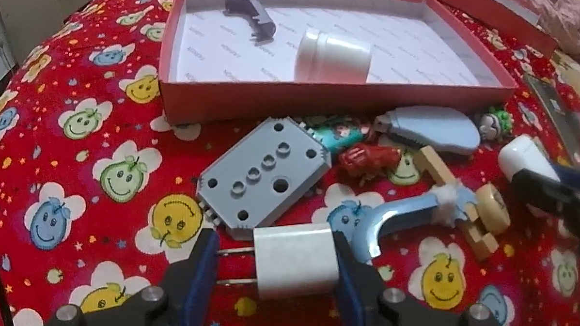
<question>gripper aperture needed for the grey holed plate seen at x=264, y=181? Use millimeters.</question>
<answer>42 mm.</answer>
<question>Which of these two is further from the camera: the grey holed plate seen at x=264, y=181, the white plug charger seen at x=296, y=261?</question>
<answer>The grey holed plate.</answer>
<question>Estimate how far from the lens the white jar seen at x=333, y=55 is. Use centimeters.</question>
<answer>16.2 cm.</answer>
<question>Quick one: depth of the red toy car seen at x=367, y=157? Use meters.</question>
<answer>0.151 m.</answer>
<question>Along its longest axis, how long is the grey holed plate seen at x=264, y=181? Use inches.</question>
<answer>2.5 in.</answer>
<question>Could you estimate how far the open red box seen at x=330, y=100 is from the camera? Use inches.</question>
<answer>6.6 in.</answer>
